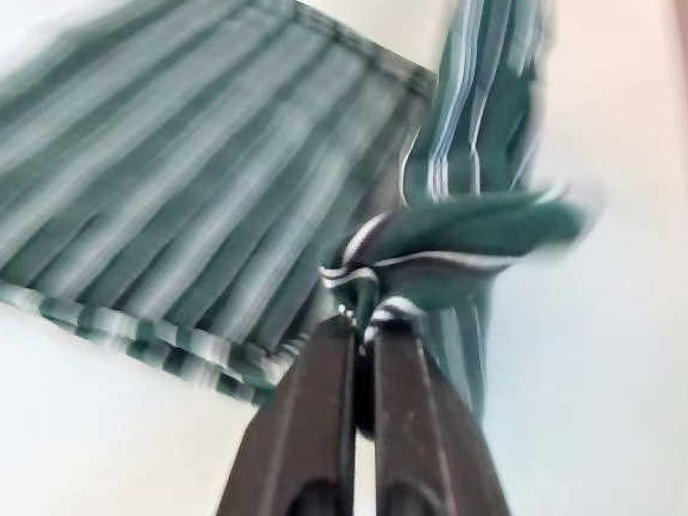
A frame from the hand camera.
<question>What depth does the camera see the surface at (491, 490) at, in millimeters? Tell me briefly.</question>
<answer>About 50 mm from the camera.</answer>
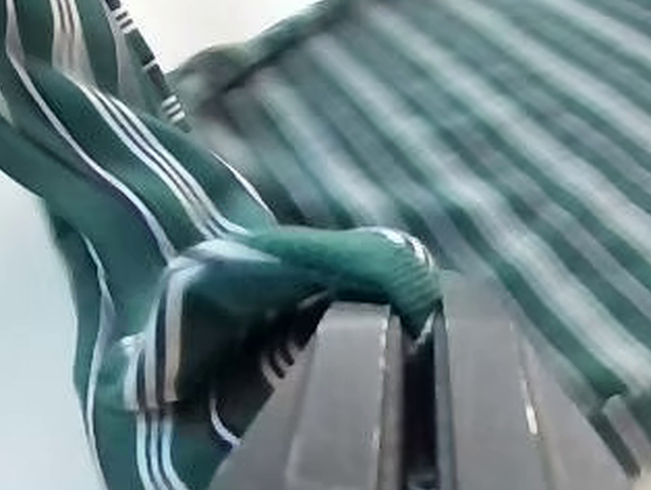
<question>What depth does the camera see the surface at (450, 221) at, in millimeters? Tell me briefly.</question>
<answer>About 239 mm from the camera.</answer>
